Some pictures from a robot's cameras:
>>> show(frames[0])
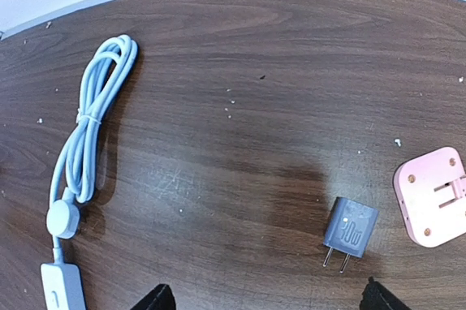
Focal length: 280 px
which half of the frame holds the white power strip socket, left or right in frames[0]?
left
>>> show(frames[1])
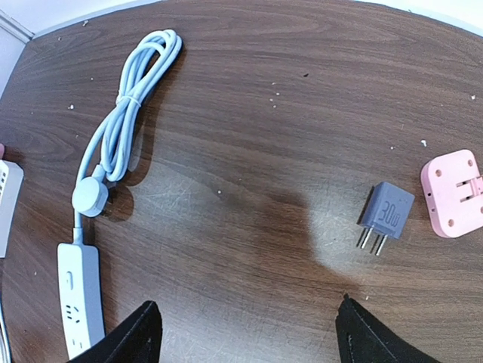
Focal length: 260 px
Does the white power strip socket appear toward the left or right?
left
